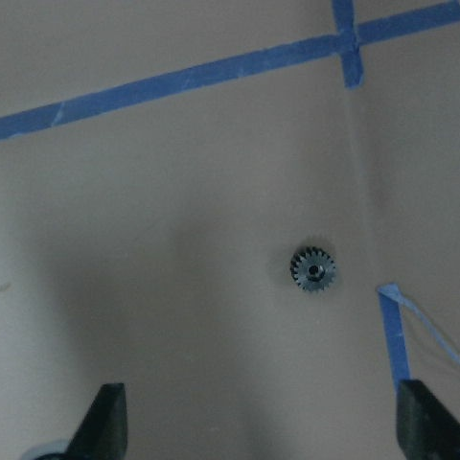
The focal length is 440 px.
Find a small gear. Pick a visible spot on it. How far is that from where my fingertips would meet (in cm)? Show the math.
Where the fingertips would meet: pixel (258, 391), depth ≈ 16.0 cm
Small gear: pixel (311, 267), depth ≈ 22.9 cm
Forward = object depth - fingertip depth = 22.9 - 16.0 = 6.9 cm
Right of the fingertips ≈ 3.3 cm
Down from the fingertips ≈ -3.9 cm
Straight-line distance = √(forward² + right² + down²) = √(6.9² + 3.3² + (-3.9)²) = 8.6 cm
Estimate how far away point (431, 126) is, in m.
0.219
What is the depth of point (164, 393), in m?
0.242
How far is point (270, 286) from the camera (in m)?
0.233
